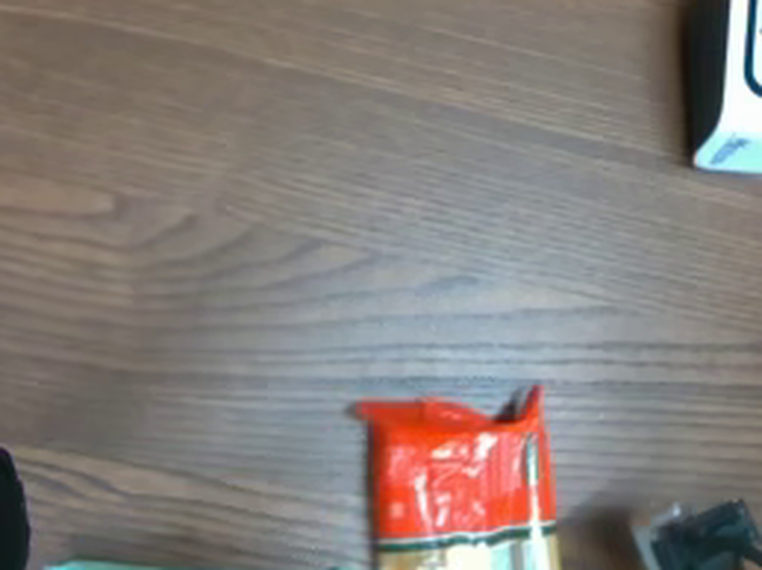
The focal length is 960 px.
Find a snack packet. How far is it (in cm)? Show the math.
Location: (460, 465)
Opposite edges: (378, 553), (554, 534)
Span in pixels = sqrt((554 - 378)^2 + (553 - 534)^2) = 177 px
Real span: about 8.8 cm
Depth = focal length * real span / span in pixels = 960 * 8.8 / 177 = 47.7 cm
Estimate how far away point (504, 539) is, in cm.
47.3
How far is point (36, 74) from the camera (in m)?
0.483
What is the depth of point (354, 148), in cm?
51.5
